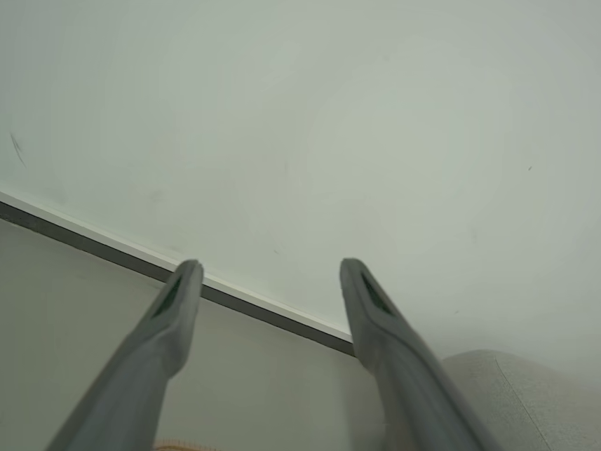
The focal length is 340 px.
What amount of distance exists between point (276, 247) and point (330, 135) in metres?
0.259

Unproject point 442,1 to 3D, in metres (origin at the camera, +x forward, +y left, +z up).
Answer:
(0.545, -0.214, 0.339)

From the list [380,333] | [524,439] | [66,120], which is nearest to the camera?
[380,333]

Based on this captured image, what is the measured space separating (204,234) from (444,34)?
21.86 inches

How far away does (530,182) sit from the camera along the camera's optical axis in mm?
710

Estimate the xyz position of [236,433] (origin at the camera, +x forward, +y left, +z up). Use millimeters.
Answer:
(586, 114, -378)

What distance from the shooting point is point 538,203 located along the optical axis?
734 millimetres

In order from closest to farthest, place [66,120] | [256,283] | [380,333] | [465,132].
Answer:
1. [380,333]
2. [66,120]
3. [465,132]
4. [256,283]

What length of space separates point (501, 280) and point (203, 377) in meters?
0.705

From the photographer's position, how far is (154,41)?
1.735 feet

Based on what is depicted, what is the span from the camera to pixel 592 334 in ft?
3.104

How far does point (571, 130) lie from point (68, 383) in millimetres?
976

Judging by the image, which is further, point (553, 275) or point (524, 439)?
point (553, 275)

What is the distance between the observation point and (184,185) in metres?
0.653

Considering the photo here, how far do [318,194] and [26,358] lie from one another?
0.583m

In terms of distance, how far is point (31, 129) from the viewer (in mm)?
571

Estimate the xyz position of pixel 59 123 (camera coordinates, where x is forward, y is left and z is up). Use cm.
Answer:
(57.2, 43.2, 18.7)

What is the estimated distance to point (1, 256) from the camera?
583 millimetres

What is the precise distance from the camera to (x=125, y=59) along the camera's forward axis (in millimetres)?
536

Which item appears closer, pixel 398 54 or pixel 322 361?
pixel 398 54

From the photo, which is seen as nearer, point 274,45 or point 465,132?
point 274,45

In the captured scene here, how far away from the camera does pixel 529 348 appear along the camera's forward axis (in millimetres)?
963

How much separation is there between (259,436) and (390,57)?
699 millimetres
